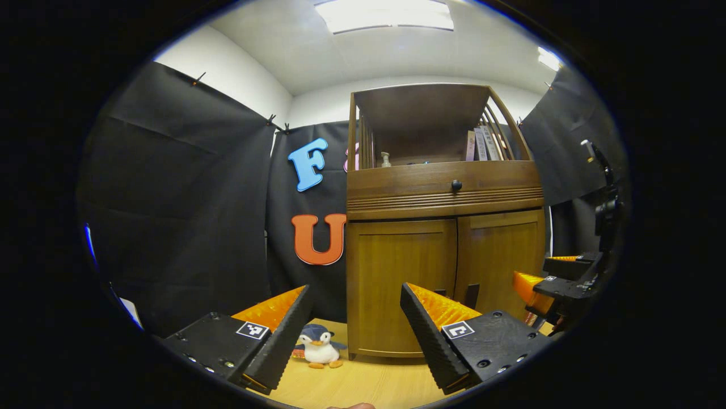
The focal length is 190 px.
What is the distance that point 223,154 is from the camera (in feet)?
2.173

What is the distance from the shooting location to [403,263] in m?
0.394

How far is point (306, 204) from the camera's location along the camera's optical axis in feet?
3.049

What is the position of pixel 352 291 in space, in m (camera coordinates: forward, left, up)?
(0.416, 0.022, -0.244)

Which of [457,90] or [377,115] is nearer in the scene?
[457,90]

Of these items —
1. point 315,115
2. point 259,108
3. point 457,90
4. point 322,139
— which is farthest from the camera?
point 315,115

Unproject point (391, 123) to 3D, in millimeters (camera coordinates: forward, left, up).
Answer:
(765, -143, 442)

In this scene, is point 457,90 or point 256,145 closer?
point 457,90

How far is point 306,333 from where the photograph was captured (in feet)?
1.195

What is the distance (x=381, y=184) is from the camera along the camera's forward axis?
1.439 ft

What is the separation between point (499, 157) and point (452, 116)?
30.0cm

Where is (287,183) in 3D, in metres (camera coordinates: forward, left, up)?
(0.954, 0.416, 0.145)

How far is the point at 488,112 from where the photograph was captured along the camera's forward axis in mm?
544

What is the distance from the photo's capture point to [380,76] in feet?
5.133

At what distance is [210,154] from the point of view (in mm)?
596

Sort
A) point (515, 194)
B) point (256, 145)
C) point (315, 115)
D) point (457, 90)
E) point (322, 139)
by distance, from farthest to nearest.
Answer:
point (315, 115)
point (322, 139)
point (256, 145)
point (457, 90)
point (515, 194)

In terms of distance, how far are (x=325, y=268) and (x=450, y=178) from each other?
742 mm

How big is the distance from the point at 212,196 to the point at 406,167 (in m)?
0.796

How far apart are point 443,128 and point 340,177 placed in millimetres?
603

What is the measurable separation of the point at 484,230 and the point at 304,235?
0.793 m

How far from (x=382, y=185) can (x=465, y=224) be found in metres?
0.225

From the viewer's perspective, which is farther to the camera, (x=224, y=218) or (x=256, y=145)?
(x=256, y=145)

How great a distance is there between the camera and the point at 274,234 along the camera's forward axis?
0.887 m
